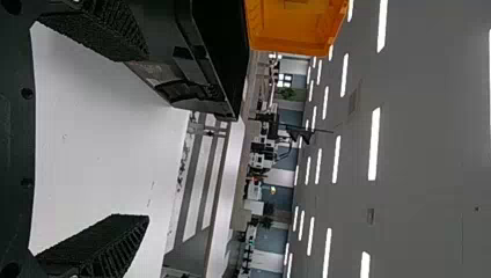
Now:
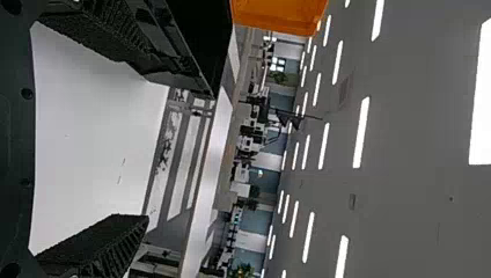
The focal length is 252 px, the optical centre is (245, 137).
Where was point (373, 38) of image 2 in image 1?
[379, 49]
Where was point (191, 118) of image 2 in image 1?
[204, 138]
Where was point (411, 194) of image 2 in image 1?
[433, 204]
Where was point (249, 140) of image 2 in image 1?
[260, 157]
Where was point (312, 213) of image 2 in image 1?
[329, 229]
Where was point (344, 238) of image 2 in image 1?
[365, 254]
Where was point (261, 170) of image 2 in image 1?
[273, 187]
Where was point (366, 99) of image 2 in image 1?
[377, 109]
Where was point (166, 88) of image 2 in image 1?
[187, 112]
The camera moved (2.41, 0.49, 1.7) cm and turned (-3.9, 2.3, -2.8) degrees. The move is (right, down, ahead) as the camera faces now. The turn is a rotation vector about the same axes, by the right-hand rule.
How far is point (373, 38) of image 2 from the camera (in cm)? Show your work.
Match in image 1: (379, 49)
Lens distortion: small
Without the rotation = (379, 49) rotated by (3.9, -2.3, 2.8) degrees = (374, 38)
Parallax in x = 374 − 373 = 1 px, too small to triangulate
Depth ≈ 481.6 cm
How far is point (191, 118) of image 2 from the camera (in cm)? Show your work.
Match in image 1: (204, 138)
Lens distortion: small
Without the rotation = (204, 138) rotated by (3.9, -2.3, 2.8) degrees = (194, 118)
Parallax in x = 194 − 191 = 3 px, too small to triangulate
Depth ≈ 343.6 cm
